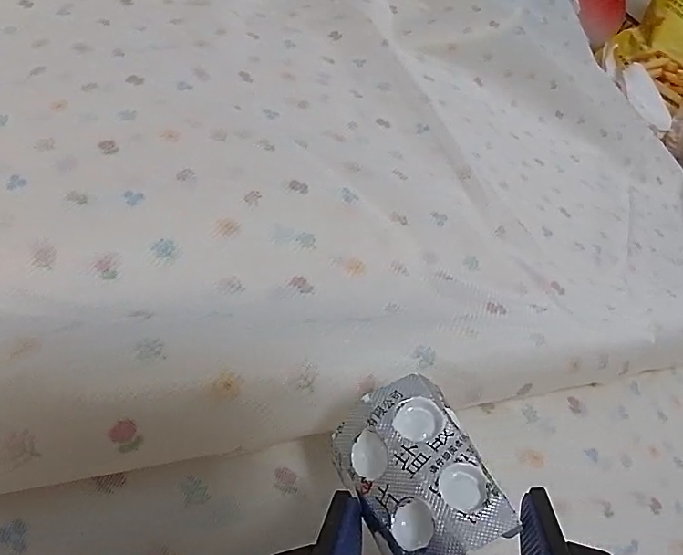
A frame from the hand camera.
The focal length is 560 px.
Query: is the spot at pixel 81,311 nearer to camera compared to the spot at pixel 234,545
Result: No
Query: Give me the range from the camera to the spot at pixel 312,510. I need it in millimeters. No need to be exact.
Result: Close to 137 mm.
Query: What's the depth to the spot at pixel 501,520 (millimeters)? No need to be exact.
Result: I'd estimate 105 mm.
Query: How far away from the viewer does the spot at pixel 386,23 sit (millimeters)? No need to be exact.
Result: It's 356 mm away.
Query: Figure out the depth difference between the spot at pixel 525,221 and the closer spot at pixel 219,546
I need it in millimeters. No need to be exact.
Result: The spot at pixel 525,221 is farther by 158 mm.
